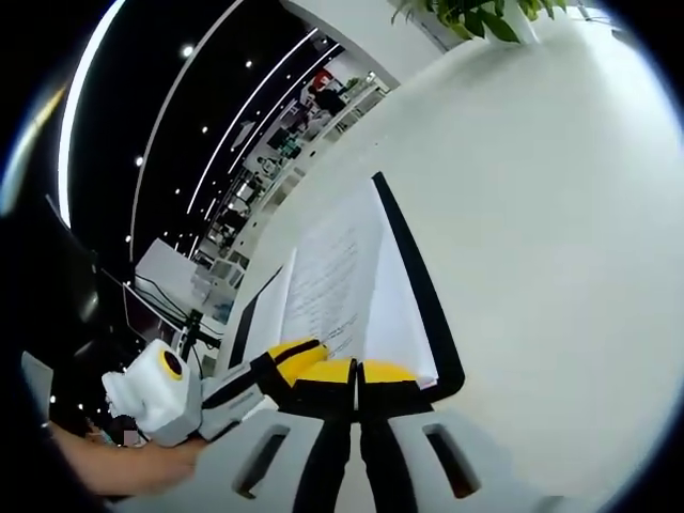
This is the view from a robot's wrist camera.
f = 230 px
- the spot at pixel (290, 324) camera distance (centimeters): 26.9
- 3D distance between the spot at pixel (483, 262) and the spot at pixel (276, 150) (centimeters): 626.1
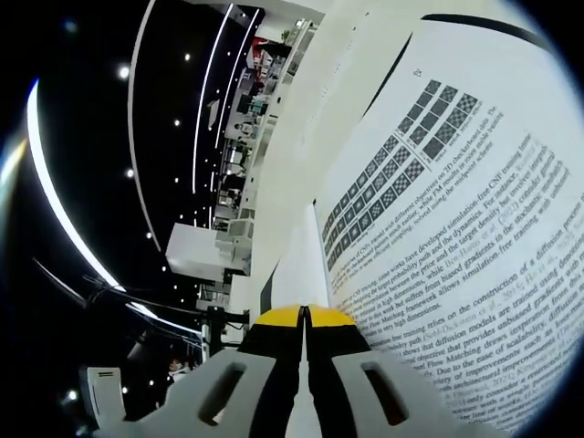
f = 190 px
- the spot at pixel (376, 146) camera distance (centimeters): 9.9
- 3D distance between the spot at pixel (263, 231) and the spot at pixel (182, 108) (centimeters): 442.7
